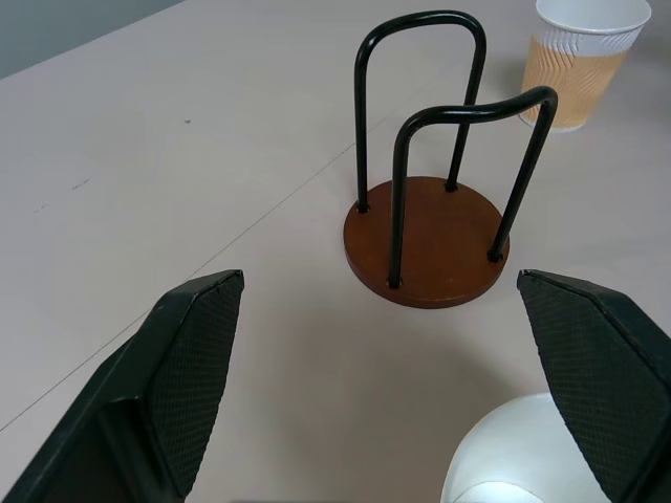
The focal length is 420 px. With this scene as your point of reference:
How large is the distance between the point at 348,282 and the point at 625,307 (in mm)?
197

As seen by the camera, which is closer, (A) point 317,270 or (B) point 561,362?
(B) point 561,362

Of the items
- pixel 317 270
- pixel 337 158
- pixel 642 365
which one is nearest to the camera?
pixel 642 365

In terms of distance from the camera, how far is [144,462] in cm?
6.1

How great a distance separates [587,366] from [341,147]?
0.974 ft

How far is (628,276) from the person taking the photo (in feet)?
0.805

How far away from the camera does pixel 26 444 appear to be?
224mm

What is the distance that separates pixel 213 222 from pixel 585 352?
0.275m

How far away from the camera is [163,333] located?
0.219 feet

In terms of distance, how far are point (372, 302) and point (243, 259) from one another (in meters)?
0.095

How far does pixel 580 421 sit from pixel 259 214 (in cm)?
26.2

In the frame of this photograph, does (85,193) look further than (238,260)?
Yes

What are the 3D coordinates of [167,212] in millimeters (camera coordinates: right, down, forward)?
(-132, -32, 322)

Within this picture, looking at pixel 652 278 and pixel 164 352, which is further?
pixel 652 278

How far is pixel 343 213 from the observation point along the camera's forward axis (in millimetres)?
302

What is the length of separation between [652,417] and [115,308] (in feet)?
0.942

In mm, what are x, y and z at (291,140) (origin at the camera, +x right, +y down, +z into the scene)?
(-39, -98, 360)

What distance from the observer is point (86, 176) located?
1.175 feet

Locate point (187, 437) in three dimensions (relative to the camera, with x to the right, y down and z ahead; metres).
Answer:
(-0.025, 0.031, 0.070)

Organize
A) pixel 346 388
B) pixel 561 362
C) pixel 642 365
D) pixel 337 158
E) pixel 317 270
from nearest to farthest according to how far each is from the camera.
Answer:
1. pixel 642 365
2. pixel 561 362
3. pixel 346 388
4. pixel 317 270
5. pixel 337 158

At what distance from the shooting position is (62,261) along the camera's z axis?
0.301m

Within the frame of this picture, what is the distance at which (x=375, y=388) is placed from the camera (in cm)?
22.0

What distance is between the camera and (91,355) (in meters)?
0.253
